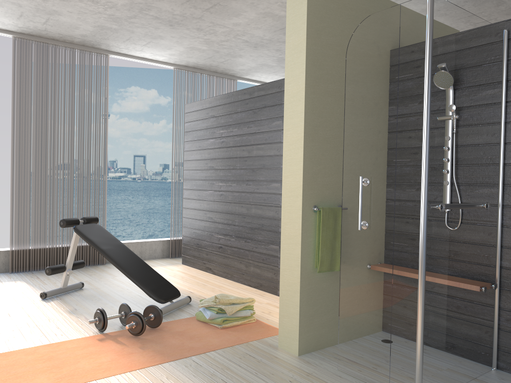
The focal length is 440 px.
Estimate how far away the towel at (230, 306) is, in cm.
357.9
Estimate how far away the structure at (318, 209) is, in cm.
296.4
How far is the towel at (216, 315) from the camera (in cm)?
358.6
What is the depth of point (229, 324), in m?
3.546
